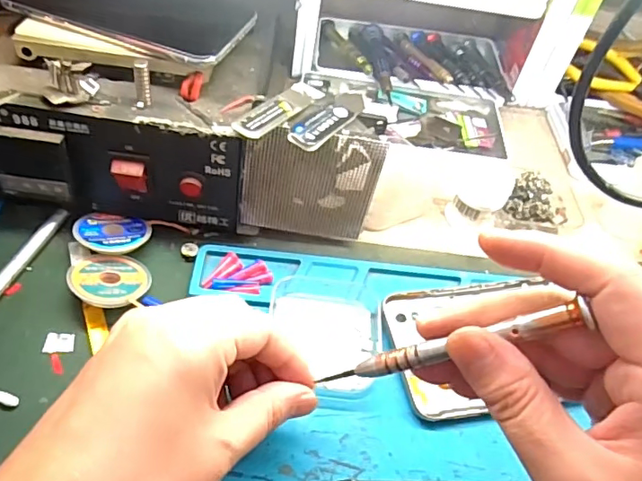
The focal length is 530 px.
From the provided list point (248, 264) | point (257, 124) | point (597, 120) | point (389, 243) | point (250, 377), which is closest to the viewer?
point (250, 377)

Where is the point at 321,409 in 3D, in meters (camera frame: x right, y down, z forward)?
(0.000, 0.088, 0.275)

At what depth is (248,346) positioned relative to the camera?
0.213 meters

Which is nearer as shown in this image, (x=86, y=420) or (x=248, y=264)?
(x=86, y=420)

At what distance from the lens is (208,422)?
19.6 cm

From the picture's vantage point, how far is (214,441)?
0.196 metres

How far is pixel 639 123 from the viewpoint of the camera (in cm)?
49.2

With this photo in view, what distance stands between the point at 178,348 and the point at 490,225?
27.2 cm

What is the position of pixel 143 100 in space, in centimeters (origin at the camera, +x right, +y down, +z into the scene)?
(-9.8, -7.7, 28.5)

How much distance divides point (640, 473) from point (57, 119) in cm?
29.6

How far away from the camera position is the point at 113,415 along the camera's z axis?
0.173 meters

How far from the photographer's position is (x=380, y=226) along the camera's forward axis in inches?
14.70

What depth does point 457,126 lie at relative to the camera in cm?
45.7

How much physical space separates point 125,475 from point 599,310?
162mm

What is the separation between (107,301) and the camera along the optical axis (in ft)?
0.924

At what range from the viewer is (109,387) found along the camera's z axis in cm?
17.9

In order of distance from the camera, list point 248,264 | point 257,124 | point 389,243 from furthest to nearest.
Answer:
point 389,243
point 248,264
point 257,124

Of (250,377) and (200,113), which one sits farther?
(200,113)

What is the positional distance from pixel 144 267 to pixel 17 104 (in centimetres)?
11.4

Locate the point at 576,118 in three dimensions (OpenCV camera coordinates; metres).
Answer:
(0.104, -0.050, 0.223)

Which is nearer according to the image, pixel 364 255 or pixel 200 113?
pixel 200 113

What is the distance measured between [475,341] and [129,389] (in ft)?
0.400

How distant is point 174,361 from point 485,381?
0.360 feet
